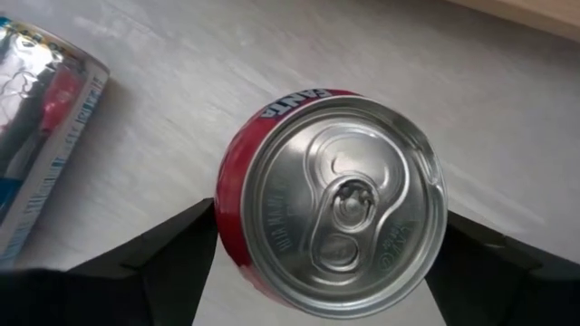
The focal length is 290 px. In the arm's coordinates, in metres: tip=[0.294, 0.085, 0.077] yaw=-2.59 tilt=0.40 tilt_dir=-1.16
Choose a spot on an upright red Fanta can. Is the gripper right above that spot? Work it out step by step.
Upright red Fanta can: pixel (331, 204)
Spot straight below the gripper: (316, 212)
Offset right in the image ≈ -0.001 m
Offset up in the image ≈ 0.006 m
Image right, in the arm's axes = (cos(yaw), sin(yaw)) = (cos(-2.59), sin(-2.59)) = (-0.852, -0.524)
Image up, in the arm's axes = (-sin(yaw), cos(yaw)) = (0.524, -0.852)
Move = offset right × image right + offset up × image up = -0.001 × (-0.852, -0.524) + 0.006 × (0.524, -0.852) = (0.004, -0.005) m
Target = tip + move = (0.294, 0.085) + (0.004, -0.005) = (0.298, 0.080) m
Length of the move = √(0.004² + (-0.005)²) = 0.006 m
Lined up (within 0.02 m)? 0.006 < 0.02, so yes
